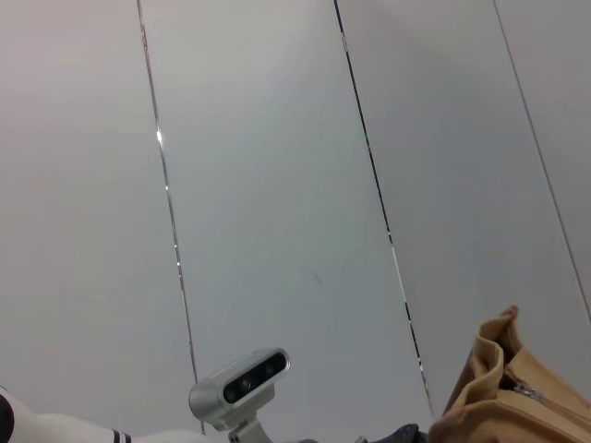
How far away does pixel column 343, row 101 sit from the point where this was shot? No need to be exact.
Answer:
Approximately 114 cm
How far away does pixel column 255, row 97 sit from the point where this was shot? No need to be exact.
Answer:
Approximately 108 cm
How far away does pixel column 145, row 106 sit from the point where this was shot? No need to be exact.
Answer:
Approximately 100 cm
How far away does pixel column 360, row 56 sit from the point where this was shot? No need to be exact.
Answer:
Approximately 115 cm
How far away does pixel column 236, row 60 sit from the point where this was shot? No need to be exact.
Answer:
Approximately 108 cm
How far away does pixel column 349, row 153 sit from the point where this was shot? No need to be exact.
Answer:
Approximately 111 cm
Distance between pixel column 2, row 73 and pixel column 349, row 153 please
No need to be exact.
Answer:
Approximately 63 cm
